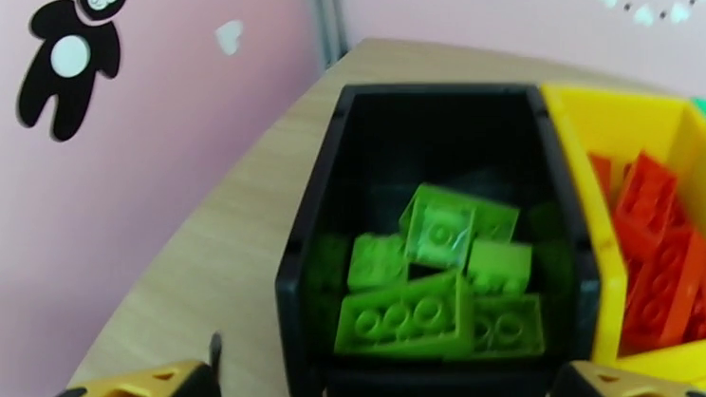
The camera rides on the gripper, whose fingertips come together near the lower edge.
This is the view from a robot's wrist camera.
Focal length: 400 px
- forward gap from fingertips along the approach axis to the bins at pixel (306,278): 5.8 centimetres.
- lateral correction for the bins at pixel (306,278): Left.
